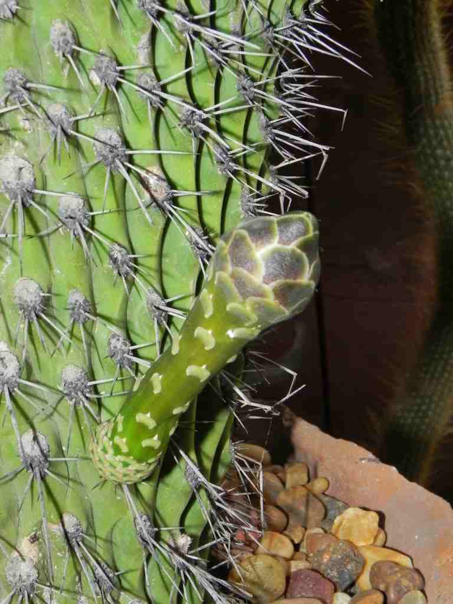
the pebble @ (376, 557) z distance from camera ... 408 mm
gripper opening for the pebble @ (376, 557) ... 14 mm
